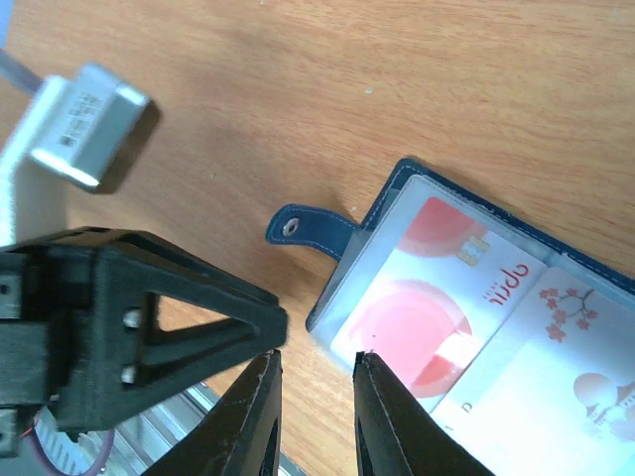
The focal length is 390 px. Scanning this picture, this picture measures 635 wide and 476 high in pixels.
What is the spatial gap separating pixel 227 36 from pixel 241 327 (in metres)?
0.188

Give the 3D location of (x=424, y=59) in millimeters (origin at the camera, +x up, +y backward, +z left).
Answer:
(84, -184, -52)

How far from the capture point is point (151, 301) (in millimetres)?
171

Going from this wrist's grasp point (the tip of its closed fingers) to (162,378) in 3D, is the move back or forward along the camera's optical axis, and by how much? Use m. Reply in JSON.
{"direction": "forward", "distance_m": 0.053}

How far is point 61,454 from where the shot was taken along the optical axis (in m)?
0.325

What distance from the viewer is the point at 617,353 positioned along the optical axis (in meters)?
0.133

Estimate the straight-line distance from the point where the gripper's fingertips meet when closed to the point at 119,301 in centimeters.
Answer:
8.1

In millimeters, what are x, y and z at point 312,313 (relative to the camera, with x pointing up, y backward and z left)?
(-42, -209, 1)

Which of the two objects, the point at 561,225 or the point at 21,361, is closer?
the point at 21,361

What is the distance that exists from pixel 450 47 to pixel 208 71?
15.8cm

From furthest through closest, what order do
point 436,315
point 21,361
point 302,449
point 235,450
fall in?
point 302,449 > point 436,315 > point 21,361 > point 235,450

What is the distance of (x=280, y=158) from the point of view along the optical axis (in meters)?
0.226

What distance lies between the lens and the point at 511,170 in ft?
0.535

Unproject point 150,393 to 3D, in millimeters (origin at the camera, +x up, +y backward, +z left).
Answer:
(-59, -145, 62)

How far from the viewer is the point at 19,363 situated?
0.117 meters

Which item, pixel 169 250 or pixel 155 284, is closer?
pixel 155 284

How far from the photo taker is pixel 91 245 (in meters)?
0.136

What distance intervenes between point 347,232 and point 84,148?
0.386 ft

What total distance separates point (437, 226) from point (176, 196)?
7.17 inches

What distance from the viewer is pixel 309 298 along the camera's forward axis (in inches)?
8.35

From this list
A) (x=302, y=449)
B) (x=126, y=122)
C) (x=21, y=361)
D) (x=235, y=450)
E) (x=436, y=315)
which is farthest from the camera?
(x=302, y=449)

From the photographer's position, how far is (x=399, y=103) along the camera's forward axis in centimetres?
19.0

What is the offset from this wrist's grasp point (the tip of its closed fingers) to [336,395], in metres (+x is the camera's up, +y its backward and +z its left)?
(-0.049, -0.106, -0.011)

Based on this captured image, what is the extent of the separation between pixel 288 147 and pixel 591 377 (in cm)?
17.4

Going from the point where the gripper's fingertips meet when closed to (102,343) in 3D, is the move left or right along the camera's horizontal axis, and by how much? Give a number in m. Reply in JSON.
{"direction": "left", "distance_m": 0.074}

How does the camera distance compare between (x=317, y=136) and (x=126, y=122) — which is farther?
(x=317, y=136)

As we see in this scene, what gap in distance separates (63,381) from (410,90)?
186 millimetres
